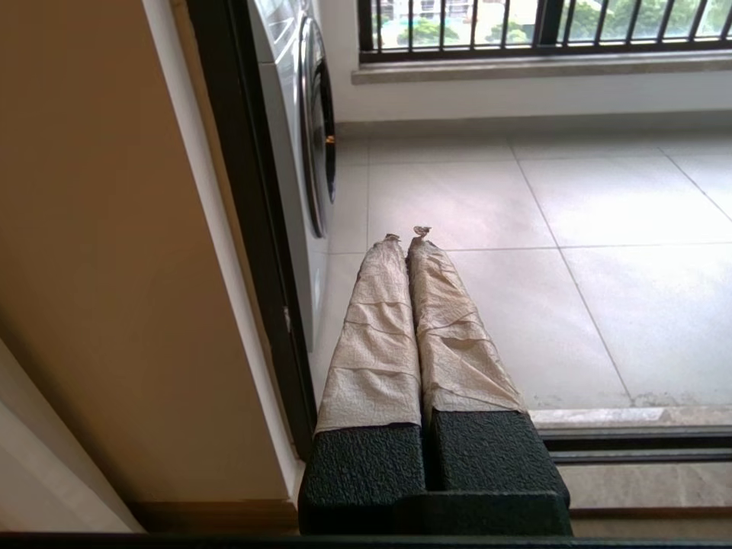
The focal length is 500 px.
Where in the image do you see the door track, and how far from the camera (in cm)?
(641, 445), 101.7 cm

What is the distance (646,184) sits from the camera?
6.021 ft

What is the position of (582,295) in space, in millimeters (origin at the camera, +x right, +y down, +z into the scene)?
(606, 59, 1408)

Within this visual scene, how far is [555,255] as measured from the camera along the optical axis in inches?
60.95

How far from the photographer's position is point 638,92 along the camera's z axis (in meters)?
2.111

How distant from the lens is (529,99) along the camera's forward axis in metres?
2.135

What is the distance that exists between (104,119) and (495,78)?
1941 mm

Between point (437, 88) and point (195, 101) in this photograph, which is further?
point (437, 88)

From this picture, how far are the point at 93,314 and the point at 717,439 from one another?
1.159 meters

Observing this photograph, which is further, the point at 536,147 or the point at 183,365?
the point at 536,147

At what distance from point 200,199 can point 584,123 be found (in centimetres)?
212.4

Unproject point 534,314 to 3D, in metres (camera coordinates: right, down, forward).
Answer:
(0.456, 0.108, 1.356)

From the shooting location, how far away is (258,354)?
69.1 centimetres

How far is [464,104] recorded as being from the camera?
214.6 centimetres

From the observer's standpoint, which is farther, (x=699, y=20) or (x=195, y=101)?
(x=699, y=20)

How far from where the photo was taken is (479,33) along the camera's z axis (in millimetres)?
2094

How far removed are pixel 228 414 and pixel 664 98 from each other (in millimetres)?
2252

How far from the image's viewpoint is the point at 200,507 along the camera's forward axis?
88.1 centimetres
